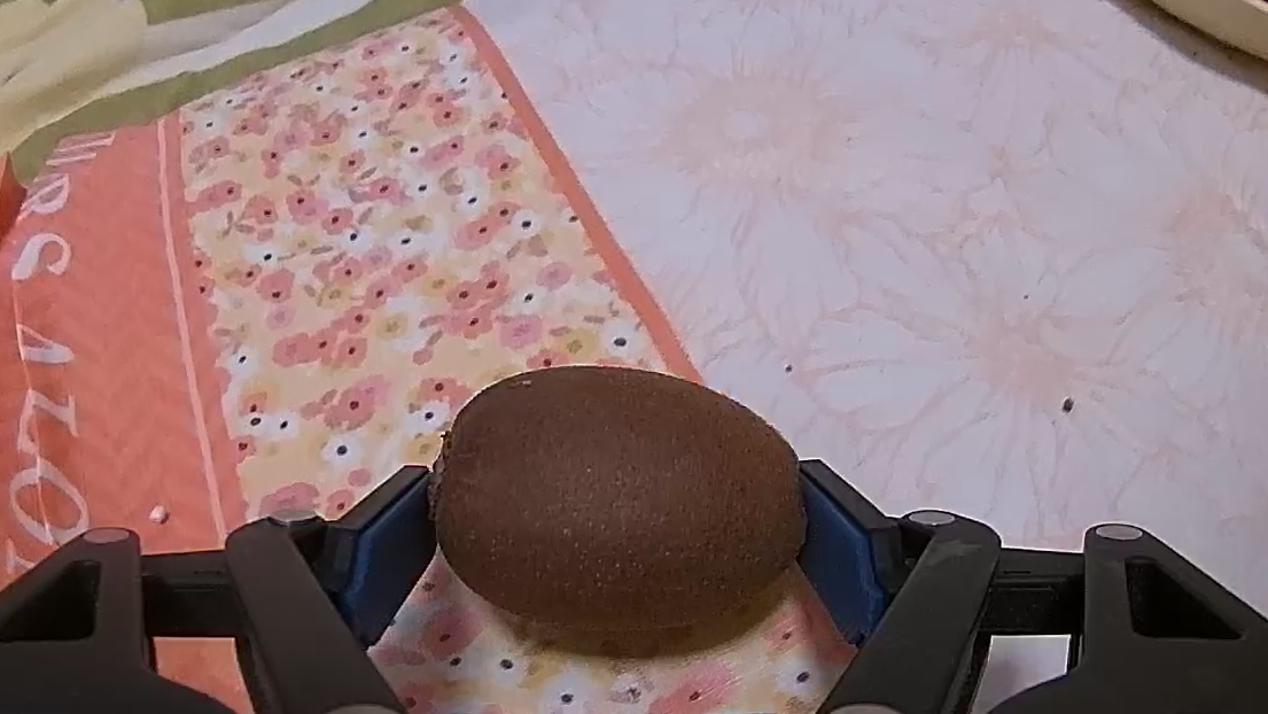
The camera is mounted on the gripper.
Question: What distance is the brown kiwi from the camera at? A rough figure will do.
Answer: Around 0.13 metres

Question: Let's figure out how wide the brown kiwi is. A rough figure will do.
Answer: Around 0.06 metres

